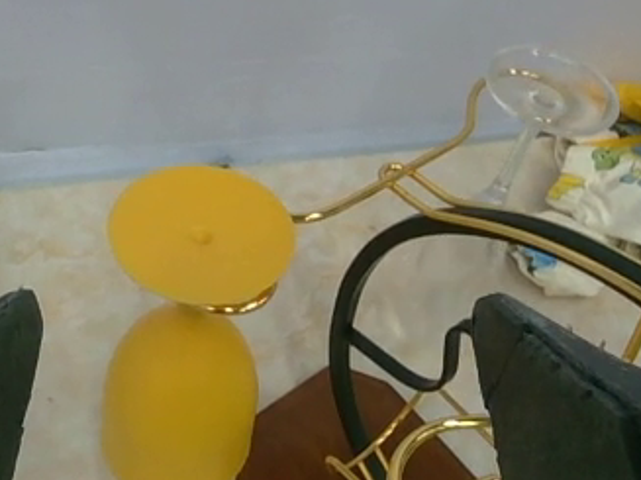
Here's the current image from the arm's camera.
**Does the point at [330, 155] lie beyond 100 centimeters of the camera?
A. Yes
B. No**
B

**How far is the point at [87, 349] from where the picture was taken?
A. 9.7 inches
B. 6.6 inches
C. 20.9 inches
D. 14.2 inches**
C

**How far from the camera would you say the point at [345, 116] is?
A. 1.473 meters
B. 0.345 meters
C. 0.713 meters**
C

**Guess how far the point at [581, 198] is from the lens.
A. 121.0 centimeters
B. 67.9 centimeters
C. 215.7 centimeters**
B

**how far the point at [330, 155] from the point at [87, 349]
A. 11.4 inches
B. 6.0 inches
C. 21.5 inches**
A

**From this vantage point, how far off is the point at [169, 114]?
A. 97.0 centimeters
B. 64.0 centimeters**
B

